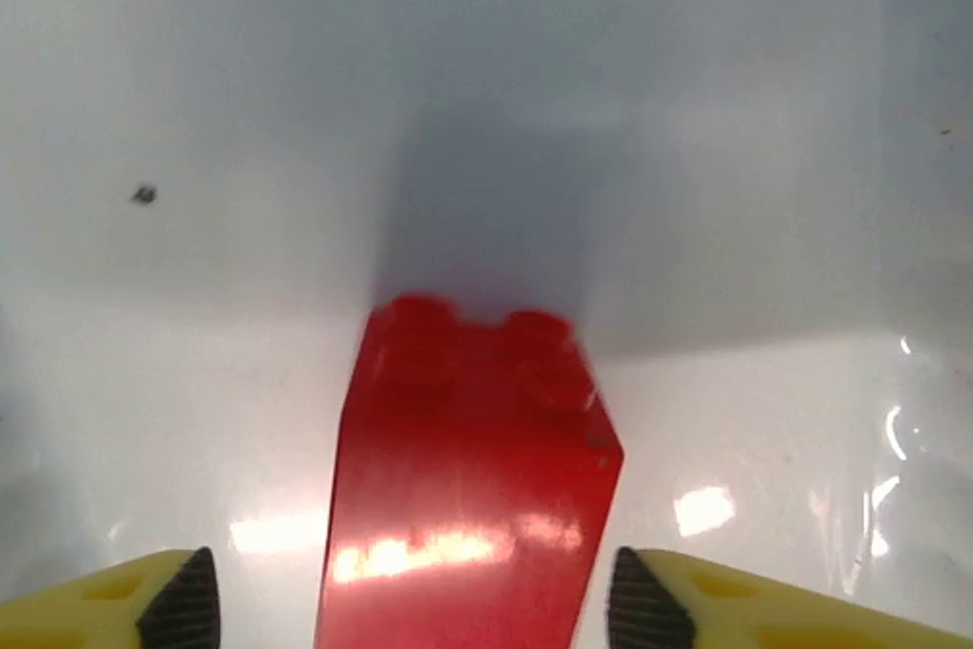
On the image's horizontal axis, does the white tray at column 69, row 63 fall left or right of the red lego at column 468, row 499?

left

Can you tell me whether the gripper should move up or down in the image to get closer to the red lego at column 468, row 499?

up

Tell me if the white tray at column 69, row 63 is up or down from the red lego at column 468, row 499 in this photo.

up

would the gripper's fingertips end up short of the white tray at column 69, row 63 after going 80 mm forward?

no

